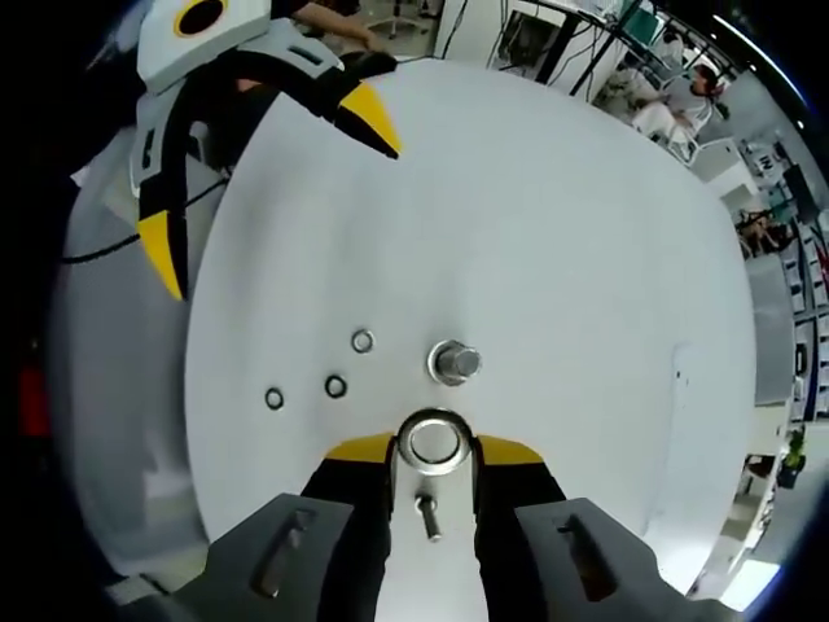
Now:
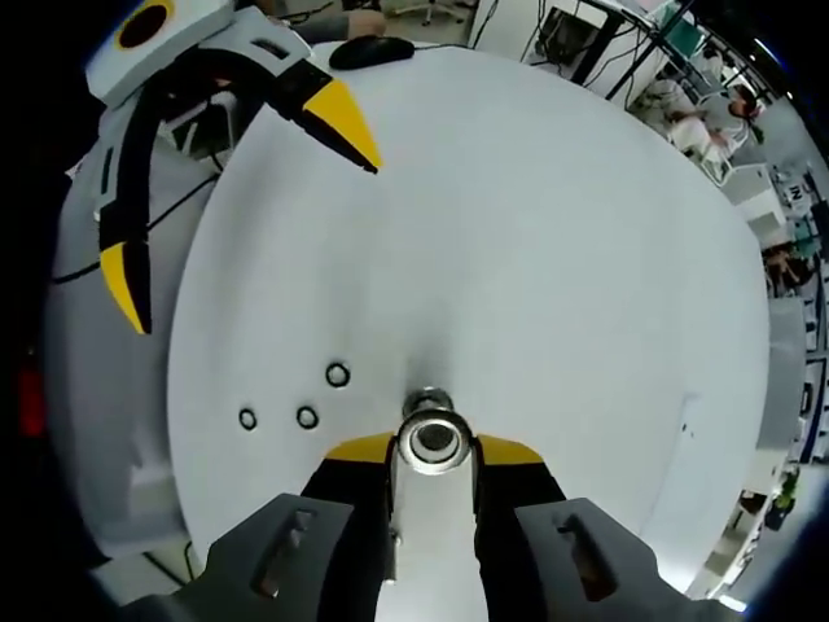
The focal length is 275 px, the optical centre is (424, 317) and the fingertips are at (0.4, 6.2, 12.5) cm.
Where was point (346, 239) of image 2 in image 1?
[360, 226]
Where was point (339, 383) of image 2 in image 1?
[363, 349]
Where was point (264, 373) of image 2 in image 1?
[290, 351]
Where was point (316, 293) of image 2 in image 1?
[336, 273]
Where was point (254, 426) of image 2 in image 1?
[281, 405]
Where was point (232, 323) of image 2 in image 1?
[254, 309]
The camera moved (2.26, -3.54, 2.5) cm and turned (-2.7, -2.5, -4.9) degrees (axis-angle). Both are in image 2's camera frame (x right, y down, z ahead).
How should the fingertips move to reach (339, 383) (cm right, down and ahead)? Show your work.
Same point in image 1: (363, 349)
Lens distortion: small
With the camera's turn undone = (363, 349) rotated by (2.7, 2.5, 4.9) degrees = (374, 331)
Disparity in y = 331 − 383 = -52 px
Pixels from centre = 331 − 317 = 14 px
Depth = (focal length × move down − pixels from centre × move ahead) / disparity = (275 × (-3.54) − 14 × 2.5) / (-52) = (-973.5 − 35) / (-52) = -1008.5 / (-52) = 19.4 cm
Right of the camera ≈ -6.4 cm
Down from the camera ≈ 4.9 cm
From the fingertips = (right, down, depth) − fingertips = (-6.4, 4.9, 19.4) − (0.4, 6.2, 12.5) = (-6.8, -1.3, 6.9) cm
Would the fingertips close on that exact spot? no
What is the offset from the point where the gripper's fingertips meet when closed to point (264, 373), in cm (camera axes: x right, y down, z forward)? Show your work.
Same point in image 1: (290, 351)
Lens distortion: too large to triangulate
Depth by eye ≈ 18.4 cm
Right of the camera ≈ -12.4 cm
Down from the camera ≈ 4.4 cm
From the fingertips = (right, down, depth) − fingertips = (-12.4, 4.4, 18.4) − (0.4, 6.2, 12.5) = (-12.8, -1.8, 5.9) cm
Would the fingertips close on that exact spot? no
